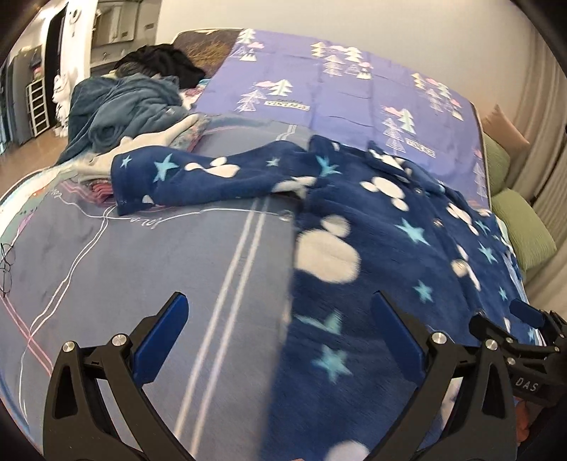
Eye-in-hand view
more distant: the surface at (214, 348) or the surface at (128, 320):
surface at (128, 320)
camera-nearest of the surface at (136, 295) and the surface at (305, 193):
surface at (136, 295)
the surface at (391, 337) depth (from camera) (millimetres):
80
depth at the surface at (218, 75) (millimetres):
819
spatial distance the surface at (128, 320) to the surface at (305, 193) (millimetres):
226
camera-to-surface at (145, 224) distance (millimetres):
268
